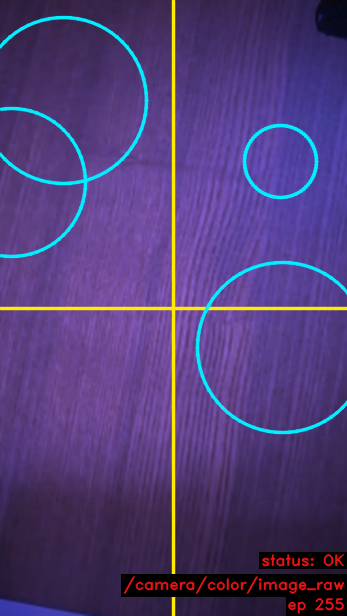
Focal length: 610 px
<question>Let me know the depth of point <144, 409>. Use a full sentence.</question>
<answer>From the lens, point <144, 409> is about 29.6 centimeters away.</answer>
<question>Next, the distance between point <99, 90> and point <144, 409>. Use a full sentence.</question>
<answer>The segment joining point <99, 90> and point <144, 409> has a length of 17.5 centimeters.</answer>
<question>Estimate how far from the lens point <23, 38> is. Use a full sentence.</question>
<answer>From where the picture was taken, point <23, 38> is about 34.7 centimeters away.</answer>
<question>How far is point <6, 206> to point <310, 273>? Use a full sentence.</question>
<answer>The segment joining point <6, 206> and point <310, 273> has a length of 16.5 centimeters.</answer>
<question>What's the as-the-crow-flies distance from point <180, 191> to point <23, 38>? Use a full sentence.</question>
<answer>The straight-line distance between point <180, 191> and point <23, 38> is 13.5 centimeters.</answer>
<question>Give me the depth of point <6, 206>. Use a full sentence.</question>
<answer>From the look of it, point <6, 206> is 32.8 centimeters from the camera.</answer>
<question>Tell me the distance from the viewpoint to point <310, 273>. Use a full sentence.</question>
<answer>Seen from the camera, point <310, 273> lies at a depth of 29.8 centimeters.</answer>
